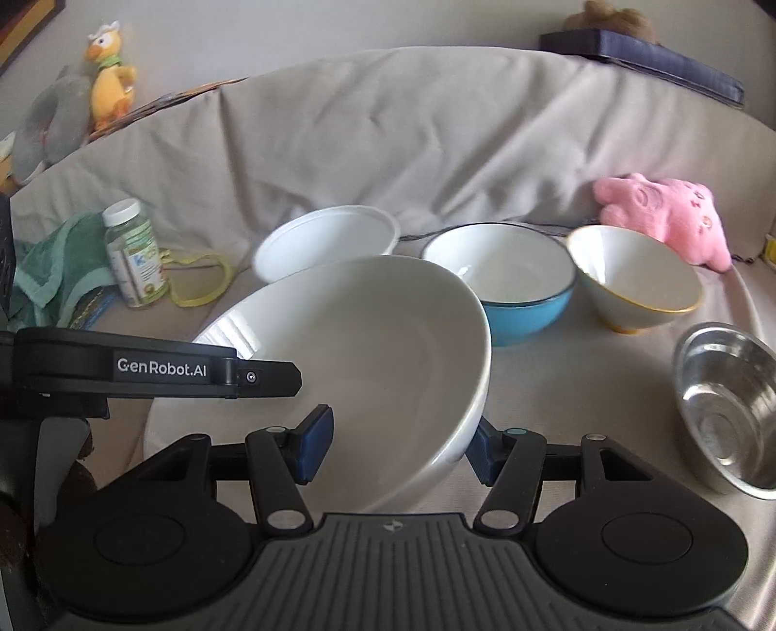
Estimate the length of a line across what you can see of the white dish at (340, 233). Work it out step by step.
Physical size ≈ 15.2 cm
Opposite edges: (254, 256), (395, 221)
Apparent size = √((395 - 254)² + (256 - 221)²) = 145 px
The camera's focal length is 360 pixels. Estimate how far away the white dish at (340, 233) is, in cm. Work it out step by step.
Depth = focal length · physical size / apparent size = 360 · 15.2 / 145 = 37.7 cm
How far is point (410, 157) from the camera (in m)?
0.472
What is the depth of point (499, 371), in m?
0.314
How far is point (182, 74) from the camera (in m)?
0.544
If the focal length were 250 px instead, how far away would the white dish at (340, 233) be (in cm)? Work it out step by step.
Depth = focal length · physical size / apparent size = 250 · 15.2 / 145 = 26.2 cm
